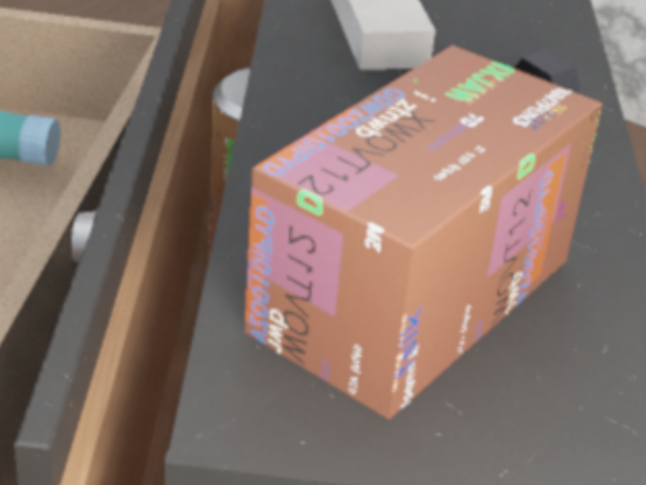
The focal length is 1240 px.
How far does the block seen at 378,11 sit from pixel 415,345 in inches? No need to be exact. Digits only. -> 10
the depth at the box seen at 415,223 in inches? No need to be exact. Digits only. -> 15
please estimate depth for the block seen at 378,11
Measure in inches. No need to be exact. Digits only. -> 24
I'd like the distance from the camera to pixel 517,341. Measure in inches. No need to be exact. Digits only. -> 18
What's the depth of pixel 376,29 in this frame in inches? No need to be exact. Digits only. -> 23
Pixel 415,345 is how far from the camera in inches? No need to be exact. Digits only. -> 16
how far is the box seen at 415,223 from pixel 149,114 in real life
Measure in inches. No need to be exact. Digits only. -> 9
